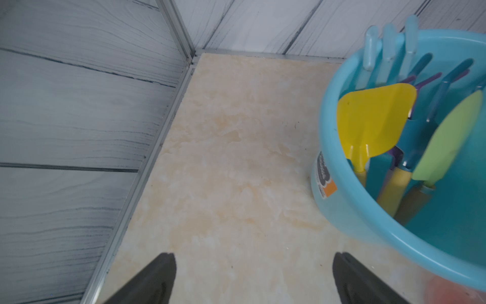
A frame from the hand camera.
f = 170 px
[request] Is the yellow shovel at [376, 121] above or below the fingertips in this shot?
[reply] Above
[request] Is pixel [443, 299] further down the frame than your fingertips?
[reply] Yes
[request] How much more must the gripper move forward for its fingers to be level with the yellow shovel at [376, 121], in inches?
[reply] Approximately 4 in
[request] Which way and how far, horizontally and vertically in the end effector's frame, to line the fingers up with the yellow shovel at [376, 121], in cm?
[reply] Right by 13 cm, up by 4 cm
